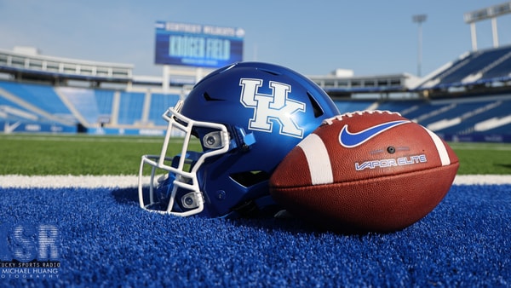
Query: So how far away from us is the football at x=364, y=173 in this picture? Use inches. Format: JSON
Result: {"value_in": 26.7}
Query: How far do you reckon the nike swoosh logo at x=365, y=134 is from the football lace at x=356, y=112? Use inches. Format: JSON
Result: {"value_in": 2.4}
Query: Can you measure the uk logo at x=271, y=107 to the football helmet at x=230, y=141? Use inches. Format: JSON
Result: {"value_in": 3.3}
Query: How far does the camera sit from pixel x=295, y=95? Use inches. Format: JSON
Result: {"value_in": 31.5}
Query: Estimate the distance that separates the football at x=364, y=173 and pixel x=369, y=155. Use inches. Format: JSON
Result: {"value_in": 1.1}
